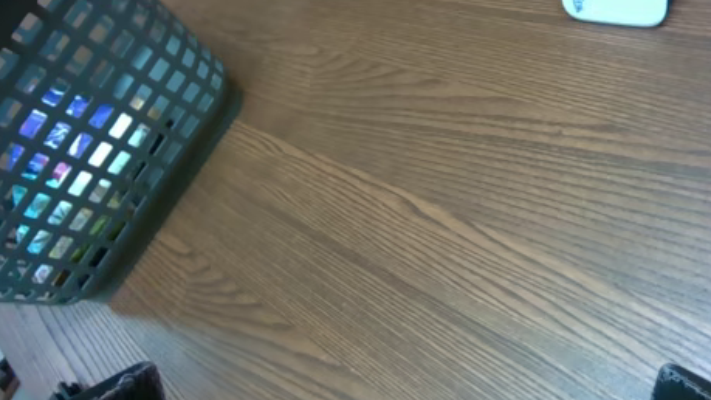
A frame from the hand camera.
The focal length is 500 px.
Determine whether the point at (x=690, y=127) or the point at (x=89, y=152) is closer to the camera.
A: the point at (x=89, y=152)
B: the point at (x=690, y=127)
B
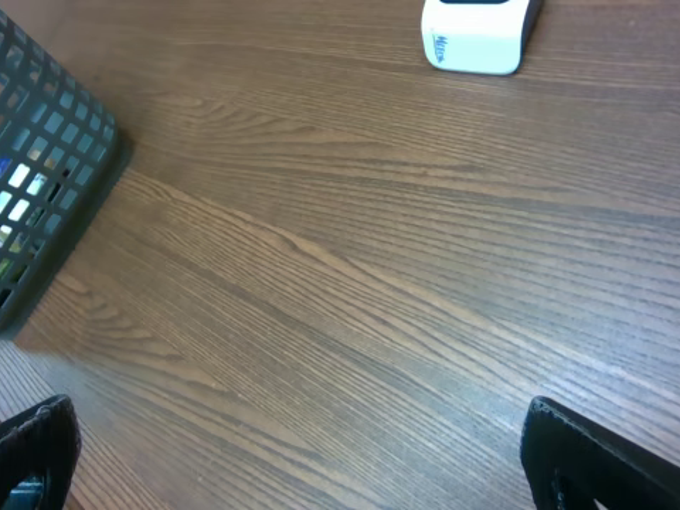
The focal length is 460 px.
Determine whether the point at (x=150, y=251) or the point at (x=590, y=163) is closer to the camera.
A: the point at (x=150, y=251)
B: the point at (x=590, y=163)
B
